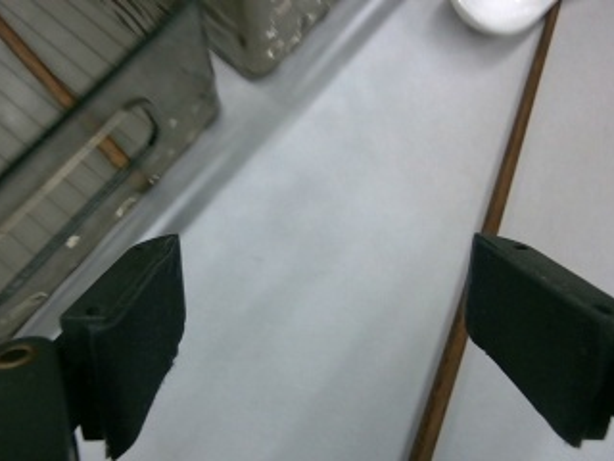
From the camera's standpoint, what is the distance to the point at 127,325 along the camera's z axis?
0.069m

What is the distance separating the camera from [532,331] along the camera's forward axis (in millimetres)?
78

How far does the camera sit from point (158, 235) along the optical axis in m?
0.175

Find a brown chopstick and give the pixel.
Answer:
(486, 231)

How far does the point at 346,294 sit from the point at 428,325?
0.037 m

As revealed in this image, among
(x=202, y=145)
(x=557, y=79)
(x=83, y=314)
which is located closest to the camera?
(x=83, y=314)

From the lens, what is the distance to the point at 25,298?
0.146 m

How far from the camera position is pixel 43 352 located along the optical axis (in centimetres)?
6.2

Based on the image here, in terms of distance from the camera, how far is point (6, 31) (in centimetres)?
18.0

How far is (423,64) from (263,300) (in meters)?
0.134

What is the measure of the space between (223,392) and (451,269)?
0.109m

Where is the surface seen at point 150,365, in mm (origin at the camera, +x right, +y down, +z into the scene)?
(-30, 26, 79)

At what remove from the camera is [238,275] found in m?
0.175

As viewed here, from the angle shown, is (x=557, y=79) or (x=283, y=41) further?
(x=557, y=79)

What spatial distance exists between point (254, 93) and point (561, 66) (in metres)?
0.151

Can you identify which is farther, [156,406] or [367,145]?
[367,145]

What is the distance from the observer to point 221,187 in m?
0.181

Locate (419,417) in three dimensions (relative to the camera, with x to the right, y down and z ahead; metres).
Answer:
(0.046, 0.076, 0.171)
